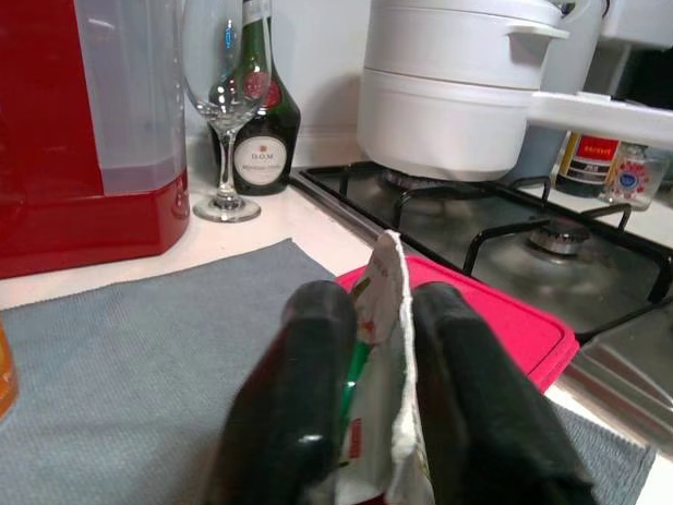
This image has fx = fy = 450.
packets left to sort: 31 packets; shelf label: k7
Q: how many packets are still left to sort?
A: 31 packets
Q: Quick one: depth of the white pot located at column 458, row 75 in inches? Roughly is fine.
A: Around 15 inches
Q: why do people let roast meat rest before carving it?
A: resting helps the meat hold on to its juices when it's cut.
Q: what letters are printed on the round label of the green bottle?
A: d.o.m
Q: Report the point-to-point distance between the red appliance located at column 67, row 130 and the white pot located at column 458, row 75. (in inches) Roughly is fine.
A: Around 12 inches
Q: Of the grey cloth mat located at column 132, row 350 and the dark bottle located at column 264, row 119, which one is farther from the camera?
A: The dark bottle
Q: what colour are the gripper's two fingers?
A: black
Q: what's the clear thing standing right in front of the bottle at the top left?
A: a wine glass
